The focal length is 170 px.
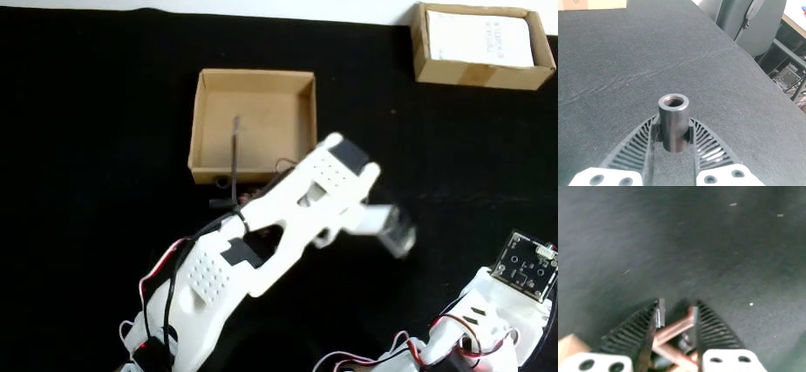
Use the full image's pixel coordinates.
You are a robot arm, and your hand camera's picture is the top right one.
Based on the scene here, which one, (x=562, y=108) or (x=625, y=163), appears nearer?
(x=625, y=163)

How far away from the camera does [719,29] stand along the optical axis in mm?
501

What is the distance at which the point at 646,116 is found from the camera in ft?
0.849

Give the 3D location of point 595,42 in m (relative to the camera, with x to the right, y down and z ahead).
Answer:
(-0.160, -0.088, 0.308)

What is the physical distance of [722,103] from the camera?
32.9 cm

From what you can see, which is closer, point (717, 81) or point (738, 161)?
point (738, 161)

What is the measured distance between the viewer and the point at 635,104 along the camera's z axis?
0.866 ft

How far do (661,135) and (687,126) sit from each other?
2.1cm

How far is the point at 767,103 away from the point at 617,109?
0.302m

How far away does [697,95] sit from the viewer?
0.319m

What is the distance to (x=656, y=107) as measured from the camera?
10.77 inches

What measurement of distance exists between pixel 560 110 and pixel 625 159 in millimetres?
184

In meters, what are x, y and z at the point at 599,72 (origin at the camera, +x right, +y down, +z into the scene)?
(-0.136, -0.033, 0.275)

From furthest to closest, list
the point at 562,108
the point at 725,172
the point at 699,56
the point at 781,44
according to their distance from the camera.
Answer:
the point at 781,44
the point at 699,56
the point at 562,108
the point at 725,172

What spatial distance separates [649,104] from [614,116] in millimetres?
54

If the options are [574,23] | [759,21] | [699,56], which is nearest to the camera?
[574,23]

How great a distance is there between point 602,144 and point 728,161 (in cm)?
18.0

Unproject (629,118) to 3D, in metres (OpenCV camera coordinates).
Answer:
(-0.080, 0.036, 0.248)

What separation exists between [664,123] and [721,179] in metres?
0.056

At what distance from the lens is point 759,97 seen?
381mm

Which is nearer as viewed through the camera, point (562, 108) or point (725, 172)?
point (725, 172)

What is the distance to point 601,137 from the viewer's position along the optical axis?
220 millimetres

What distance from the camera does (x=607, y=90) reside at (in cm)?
26.2
